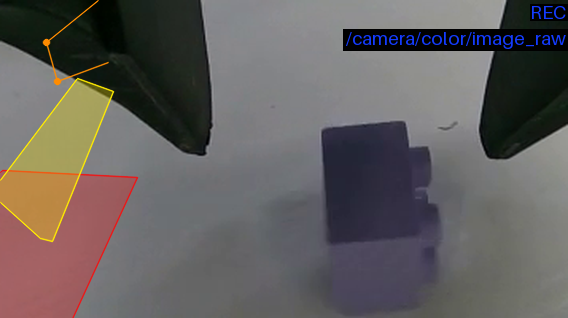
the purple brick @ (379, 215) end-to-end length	43 mm.
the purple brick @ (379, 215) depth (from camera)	128 mm.
